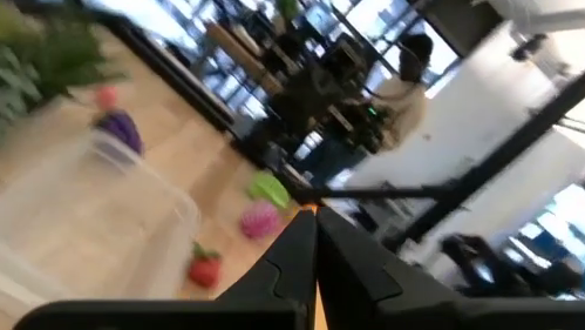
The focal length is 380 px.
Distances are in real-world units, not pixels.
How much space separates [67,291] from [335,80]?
0.46 metres

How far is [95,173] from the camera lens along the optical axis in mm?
338

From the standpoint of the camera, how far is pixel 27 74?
0.28m

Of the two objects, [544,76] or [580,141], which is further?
[544,76]

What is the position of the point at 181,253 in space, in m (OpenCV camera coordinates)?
(-0.088, 0.069, 0.296)

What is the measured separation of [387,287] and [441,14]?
5.10 metres

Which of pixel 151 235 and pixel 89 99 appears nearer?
pixel 151 235

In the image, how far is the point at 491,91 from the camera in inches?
184.01

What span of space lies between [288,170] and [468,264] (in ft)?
1.66

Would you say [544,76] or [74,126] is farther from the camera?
[544,76]

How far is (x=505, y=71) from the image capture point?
181.51 inches

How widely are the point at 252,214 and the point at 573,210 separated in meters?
4.90

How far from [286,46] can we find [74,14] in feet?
1.14

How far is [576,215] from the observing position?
4267 millimetres

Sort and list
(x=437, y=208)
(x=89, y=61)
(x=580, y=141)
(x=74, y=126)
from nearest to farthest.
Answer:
1. (x=89, y=61)
2. (x=74, y=126)
3. (x=437, y=208)
4. (x=580, y=141)

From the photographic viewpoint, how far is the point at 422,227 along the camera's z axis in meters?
0.80

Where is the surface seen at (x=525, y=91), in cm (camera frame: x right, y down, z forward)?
(282.1, -89.6, 466.3)

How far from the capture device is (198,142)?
24.36 inches

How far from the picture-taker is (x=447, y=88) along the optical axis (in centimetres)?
468.6

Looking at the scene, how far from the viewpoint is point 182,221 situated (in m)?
0.34

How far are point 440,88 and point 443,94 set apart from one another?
0.09 meters

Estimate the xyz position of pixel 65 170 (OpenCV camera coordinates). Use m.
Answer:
(-0.179, 0.005, 0.291)

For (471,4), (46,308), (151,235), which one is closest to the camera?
(46,308)
